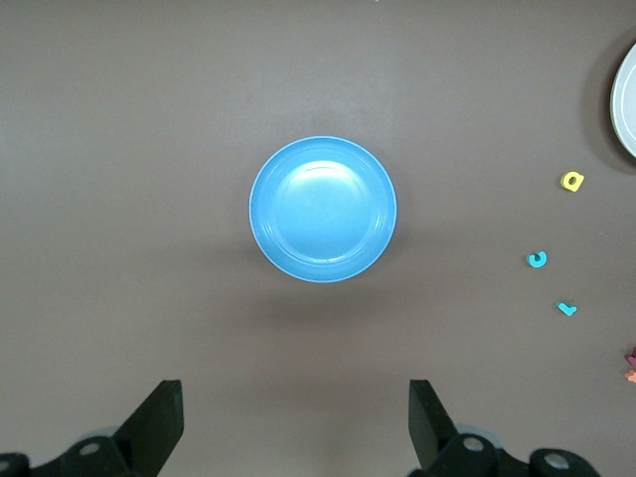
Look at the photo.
[INFO] fingertip-to-blue plate at (323, 208) distance: 39.0 centimeters
